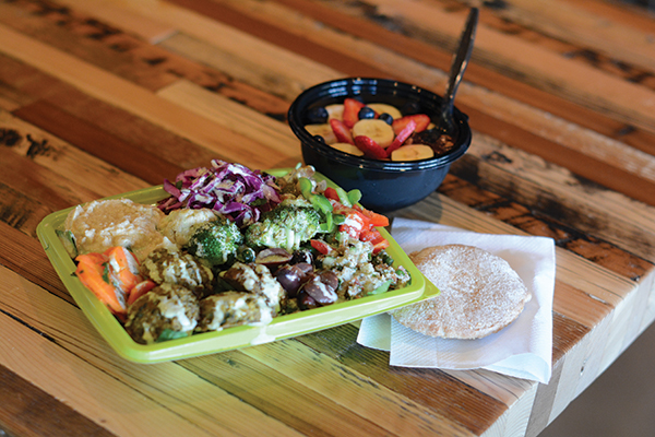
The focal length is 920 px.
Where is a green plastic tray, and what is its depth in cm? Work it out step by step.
Position in the image: (229, 333)
Opposite edges: (69, 291), (436, 294)
Size in the image = sqrt((436 - 69)^2 + (294 - 291)^2) = 367 px
Physical size: about 24.1 cm
Distance = focal length * physical size / size in the image = 920 * 24.1 / 367 = 60.4 cm
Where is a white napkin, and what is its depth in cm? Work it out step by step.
Position in the image: (495, 347)
Opposite edges: (361, 323), (551, 302)
Size in the image = sqrt((551 - 361)^2 + (323 - 302)^2) = 191 px
Physical size: about 13.8 cm
Distance = focal length * physical size / size in the image = 920 * 13.8 / 191 = 66.5 cm
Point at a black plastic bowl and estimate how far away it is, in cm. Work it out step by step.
Position in the image: (376, 172)
Opposite edges: (290, 106), (445, 174)
Size in the image = sqrt((445 - 290)^2 + (174 - 106)^2) = 169 px
Physical size: about 13.5 cm
Distance = focal length * physical size / size in the image = 920 * 13.5 / 169 = 73.5 cm
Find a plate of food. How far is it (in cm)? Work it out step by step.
Position in the image: (227, 261)
Opposite edges: (54, 264), (407, 258)
Size in the image = sqrt((407 - 54)^2 + (264 - 258)^2) = 353 px
Physical size: about 24.4 cm
Distance = focal length * physical size / size in the image = 920 * 24.4 / 353 = 63.6 cm
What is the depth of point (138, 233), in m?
0.642
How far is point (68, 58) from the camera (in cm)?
97.1
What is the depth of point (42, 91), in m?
0.908
